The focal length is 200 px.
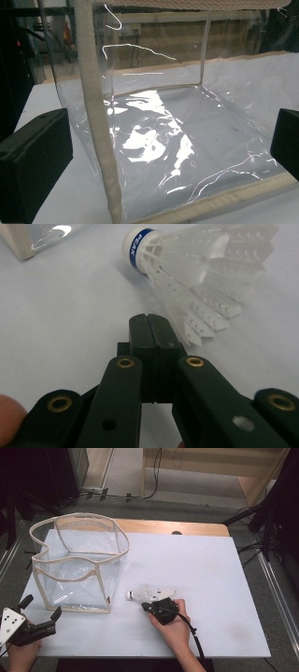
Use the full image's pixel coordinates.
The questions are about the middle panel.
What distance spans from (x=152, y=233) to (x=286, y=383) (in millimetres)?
103

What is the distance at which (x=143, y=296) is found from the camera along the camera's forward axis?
0.432ft

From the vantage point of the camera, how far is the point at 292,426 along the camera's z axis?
0.170 feet

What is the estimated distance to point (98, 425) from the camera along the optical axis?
4.7 centimetres

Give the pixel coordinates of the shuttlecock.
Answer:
[196,266]

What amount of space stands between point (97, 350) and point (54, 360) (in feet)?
0.083

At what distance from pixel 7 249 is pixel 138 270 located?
0.108 meters

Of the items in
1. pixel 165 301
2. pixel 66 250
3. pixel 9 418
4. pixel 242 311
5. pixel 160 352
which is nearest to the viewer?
pixel 9 418

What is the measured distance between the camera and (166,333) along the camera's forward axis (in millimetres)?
86

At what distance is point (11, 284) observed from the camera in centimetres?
13.4

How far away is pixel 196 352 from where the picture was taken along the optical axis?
0.375ft

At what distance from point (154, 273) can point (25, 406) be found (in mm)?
98

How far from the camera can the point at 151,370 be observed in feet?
0.257

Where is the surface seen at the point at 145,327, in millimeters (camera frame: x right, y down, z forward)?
(-2, -4, 92)

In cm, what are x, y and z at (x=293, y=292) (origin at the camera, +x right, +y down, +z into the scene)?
(9.0, -2.7, 13.4)

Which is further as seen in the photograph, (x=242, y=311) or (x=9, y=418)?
(x=242, y=311)

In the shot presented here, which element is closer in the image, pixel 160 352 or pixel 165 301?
pixel 160 352

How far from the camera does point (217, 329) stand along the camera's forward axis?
0.120m
